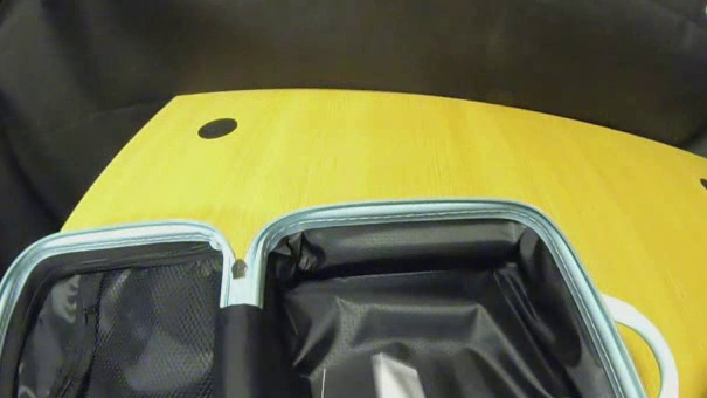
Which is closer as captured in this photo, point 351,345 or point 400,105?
point 351,345

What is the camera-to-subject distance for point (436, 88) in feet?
1.928

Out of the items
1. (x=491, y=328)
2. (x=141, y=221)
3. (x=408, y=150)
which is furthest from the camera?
(x=408, y=150)

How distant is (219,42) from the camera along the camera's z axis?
527mm

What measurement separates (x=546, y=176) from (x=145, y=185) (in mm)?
511

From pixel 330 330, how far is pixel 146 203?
28.7cm

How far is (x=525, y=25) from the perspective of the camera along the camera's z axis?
475mm

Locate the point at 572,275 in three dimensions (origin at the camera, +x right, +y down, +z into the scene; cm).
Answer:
(14.4, 5.3, 21.2)

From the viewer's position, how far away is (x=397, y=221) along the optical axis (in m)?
0.267

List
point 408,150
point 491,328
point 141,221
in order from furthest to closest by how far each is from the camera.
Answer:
point 408,150 > point 141,221 > point 491,328

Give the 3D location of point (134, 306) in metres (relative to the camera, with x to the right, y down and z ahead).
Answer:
(-0.184, 0.084, 0.258)

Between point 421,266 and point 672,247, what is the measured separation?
36.3 cm

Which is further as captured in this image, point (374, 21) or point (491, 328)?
point (374, 21)

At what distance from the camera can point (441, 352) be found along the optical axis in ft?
0.783

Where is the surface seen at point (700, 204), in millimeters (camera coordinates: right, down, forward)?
(582, -32, 441)

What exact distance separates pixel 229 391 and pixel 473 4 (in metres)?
0.576

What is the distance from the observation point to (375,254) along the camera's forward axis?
26.9 centimetres

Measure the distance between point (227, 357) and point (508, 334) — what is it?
0.196m

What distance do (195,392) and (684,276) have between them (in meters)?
0.523

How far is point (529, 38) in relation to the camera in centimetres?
49.0

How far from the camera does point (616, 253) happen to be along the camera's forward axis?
1.118ft

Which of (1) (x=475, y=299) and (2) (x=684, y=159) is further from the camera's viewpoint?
(2) (x=684, y=159)

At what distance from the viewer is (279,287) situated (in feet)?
0.851
